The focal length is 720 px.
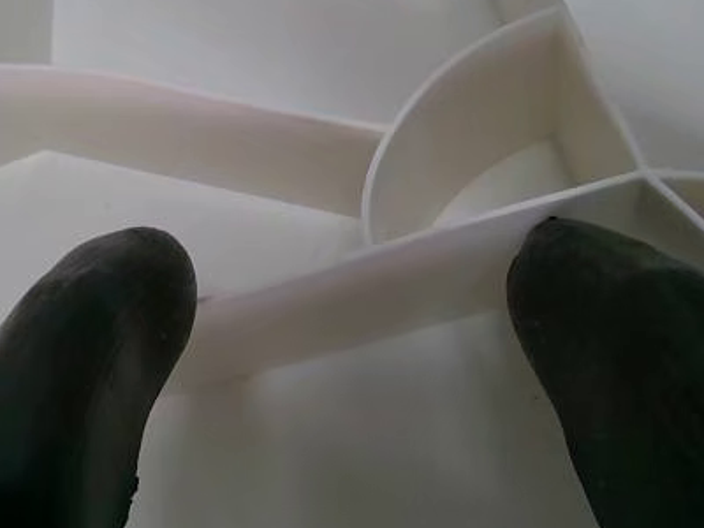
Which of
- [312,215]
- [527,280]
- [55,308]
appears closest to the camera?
[55,308]

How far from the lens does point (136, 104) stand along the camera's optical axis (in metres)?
0.130

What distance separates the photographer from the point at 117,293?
0.077 metres

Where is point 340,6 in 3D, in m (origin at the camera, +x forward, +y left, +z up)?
(0.150, 0.003, 0.055)

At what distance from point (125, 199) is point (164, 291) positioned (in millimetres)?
59

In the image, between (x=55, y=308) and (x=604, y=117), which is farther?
(x=604, y=117)

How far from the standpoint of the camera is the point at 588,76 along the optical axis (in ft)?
0.359

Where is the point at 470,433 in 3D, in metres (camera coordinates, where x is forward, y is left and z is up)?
(0.107, -0.017, -0.025)

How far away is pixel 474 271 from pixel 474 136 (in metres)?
0.025

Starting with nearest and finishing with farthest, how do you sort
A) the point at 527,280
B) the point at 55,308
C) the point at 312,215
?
1. the point at 55,308
2. the point at 527,280
3. the point at 312,215

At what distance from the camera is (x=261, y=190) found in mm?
130

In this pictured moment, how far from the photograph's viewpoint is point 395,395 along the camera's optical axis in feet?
0.371

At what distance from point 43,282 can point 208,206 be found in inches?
2.30

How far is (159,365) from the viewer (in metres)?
0.090

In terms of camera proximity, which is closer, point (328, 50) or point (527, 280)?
point (527, 280)

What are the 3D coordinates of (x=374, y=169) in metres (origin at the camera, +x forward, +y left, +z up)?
(0.110, -0.003, 0.014)

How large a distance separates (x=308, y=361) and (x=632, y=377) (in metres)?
0.057

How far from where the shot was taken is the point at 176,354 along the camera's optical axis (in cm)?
9.7

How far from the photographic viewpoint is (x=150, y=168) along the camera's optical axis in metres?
0.140

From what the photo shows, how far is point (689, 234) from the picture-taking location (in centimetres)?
9.8

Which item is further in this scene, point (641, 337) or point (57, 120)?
point (57, 120)

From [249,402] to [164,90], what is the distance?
5.6 centimetres
